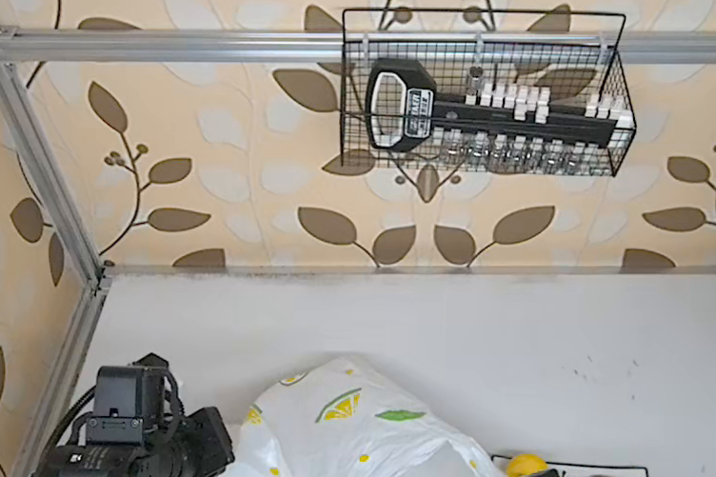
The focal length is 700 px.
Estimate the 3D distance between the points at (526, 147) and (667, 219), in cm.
41.2
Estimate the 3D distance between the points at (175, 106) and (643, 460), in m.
0.842
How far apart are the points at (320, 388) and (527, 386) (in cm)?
33.1
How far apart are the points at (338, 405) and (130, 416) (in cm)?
33.2
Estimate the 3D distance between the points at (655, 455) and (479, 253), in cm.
45.4
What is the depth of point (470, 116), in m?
0.855
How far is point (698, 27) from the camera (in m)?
0.928
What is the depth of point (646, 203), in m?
1.148
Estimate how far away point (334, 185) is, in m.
1.123
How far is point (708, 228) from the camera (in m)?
1.194
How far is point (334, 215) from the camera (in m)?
1.177
